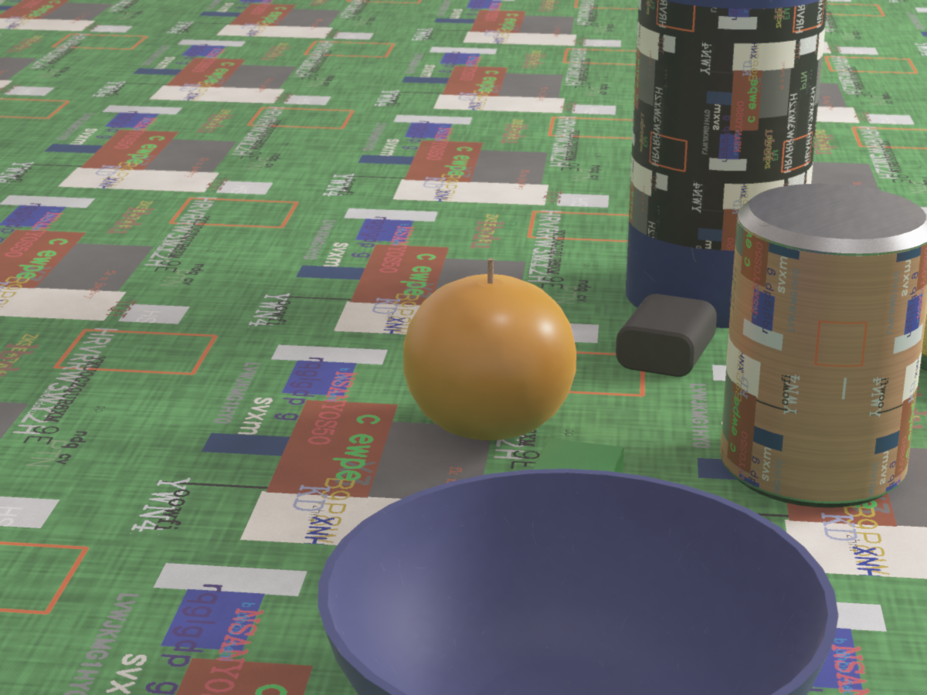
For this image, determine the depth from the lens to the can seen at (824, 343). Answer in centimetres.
63.0 centimetres.

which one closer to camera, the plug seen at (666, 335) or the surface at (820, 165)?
The plug seen at (666, 335).

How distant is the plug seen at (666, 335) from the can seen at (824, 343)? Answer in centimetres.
14.3 centimetres.

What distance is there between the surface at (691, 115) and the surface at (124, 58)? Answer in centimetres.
65.5 centimetres.

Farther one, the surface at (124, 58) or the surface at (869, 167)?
The surface at (124, 58).

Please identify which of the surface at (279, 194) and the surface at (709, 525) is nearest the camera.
The surface at (709, 525).

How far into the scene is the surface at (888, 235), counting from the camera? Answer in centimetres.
62.1 centimetres.

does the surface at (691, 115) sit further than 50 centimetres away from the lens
Yes.

